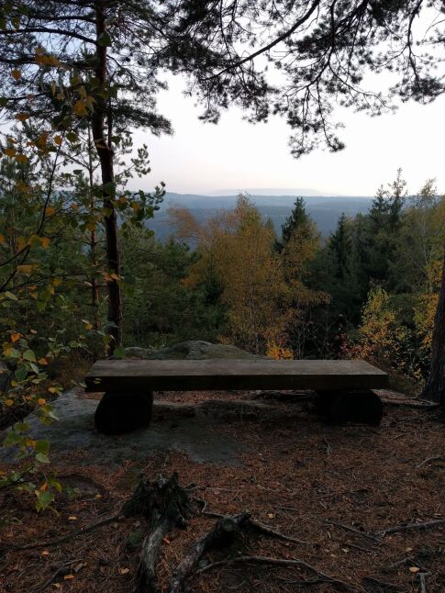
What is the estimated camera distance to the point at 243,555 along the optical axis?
6.54 ft

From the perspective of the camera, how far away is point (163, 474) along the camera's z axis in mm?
2866

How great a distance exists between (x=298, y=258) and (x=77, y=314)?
60.7ft

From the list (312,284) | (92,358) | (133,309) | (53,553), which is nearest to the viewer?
(53,553)

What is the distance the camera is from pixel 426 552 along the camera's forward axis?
206 centimetres

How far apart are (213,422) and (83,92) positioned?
9.68 ft

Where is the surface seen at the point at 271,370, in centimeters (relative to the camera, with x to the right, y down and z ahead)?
(40, 61, 363)

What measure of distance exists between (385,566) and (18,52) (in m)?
5.99

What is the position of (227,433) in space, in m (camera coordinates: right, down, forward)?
(0.04, 1.11, 3.56)

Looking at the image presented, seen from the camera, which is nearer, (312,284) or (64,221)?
(64,221)

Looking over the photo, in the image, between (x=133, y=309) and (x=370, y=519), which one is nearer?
(x=370, y=519)

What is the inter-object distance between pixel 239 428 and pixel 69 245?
4164 mm

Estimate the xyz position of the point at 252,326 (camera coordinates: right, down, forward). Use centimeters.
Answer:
(146, 144, 2114)

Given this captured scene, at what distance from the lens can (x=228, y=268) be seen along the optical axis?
75.5 ft

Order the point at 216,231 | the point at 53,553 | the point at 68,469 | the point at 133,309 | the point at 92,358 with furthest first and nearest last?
1. the point at 216,231
2. the point at 133,309
3. the point at 92,358
4. the point at 68,469
5. the point at 53,553

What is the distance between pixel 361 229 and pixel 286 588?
33.5 metres

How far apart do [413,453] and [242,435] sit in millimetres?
1289

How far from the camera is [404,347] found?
20.6 m

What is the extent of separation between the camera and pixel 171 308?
14.9 metres

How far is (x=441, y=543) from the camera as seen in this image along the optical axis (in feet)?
7.05

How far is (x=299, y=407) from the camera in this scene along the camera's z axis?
4219 mm

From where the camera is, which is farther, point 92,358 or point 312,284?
point 312,284

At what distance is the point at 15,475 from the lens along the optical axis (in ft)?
6.21
